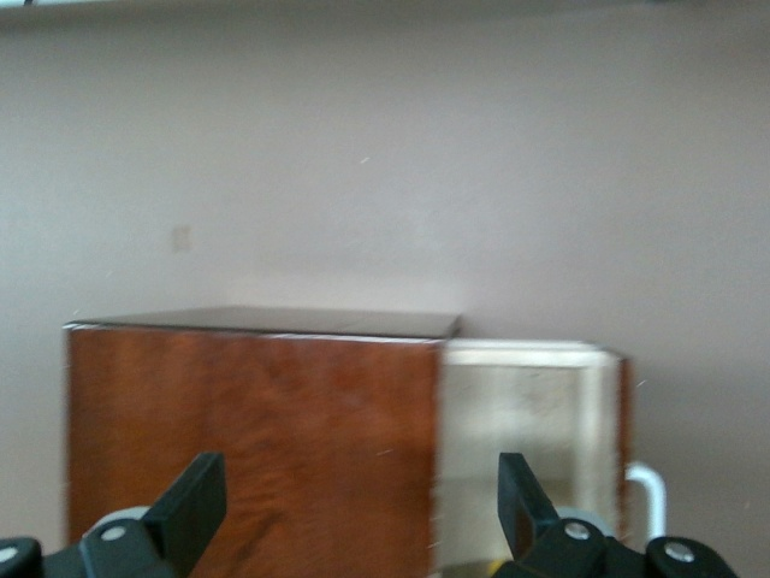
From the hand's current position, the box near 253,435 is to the left.
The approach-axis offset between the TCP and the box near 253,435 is 12.7 cm.
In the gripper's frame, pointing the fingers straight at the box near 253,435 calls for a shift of 7.6 cm left and 3.8 cm down.
